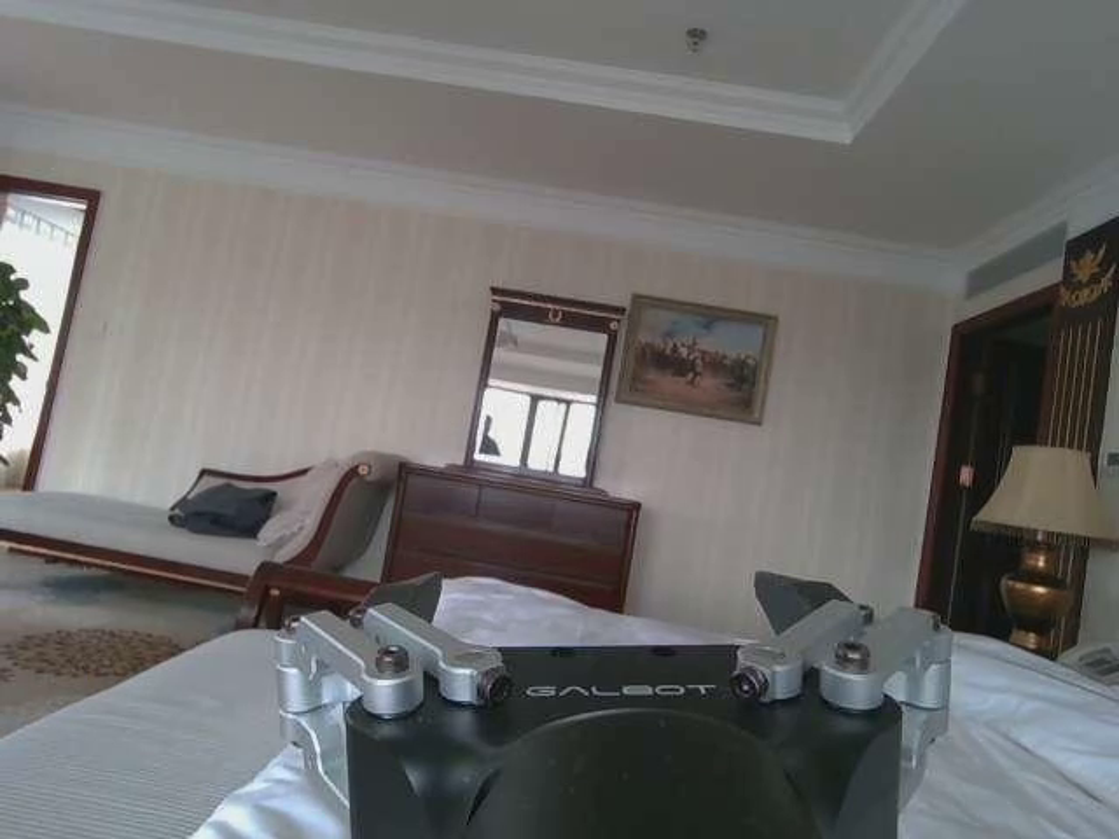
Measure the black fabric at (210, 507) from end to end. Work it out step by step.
Actual span ≈ 43.4 cm
Edge pixels: (176, 505), (270, 513)
Span in the image = √((270 - 176)² + (513 - 505)²) = 94 px
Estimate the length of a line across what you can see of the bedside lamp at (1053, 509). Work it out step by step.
Actual span ≈ 58.2 cm
Edge pixels: (1004, 602), (1084, 453)
Span in the image = √((1084 - 1004)² + (602 - 453)²) = 169 px
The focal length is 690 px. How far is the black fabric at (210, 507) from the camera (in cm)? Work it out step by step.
Distance from the camera = focal length · actual span / span in the image = 690 · 43.4 / 94 = 318.6 cm
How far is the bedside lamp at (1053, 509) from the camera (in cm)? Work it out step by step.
Distance from the camera = focal length · actual span / span in the image = 690 · 58.2 / 169 = 237.6 cm
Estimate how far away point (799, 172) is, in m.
3.157
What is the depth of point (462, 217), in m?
3.855
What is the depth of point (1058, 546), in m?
2.406
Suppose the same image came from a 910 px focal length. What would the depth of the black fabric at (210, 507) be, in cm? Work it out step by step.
Distance from the camera = focal length · actual span / span in the image = 910 · 43.4 / 94 = 420.1 cm
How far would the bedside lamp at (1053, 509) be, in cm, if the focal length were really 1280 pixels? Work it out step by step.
Distance from the camera = focal length · actual span / span in the image = 1280 · 58.2 / 169 = 440.8 cm
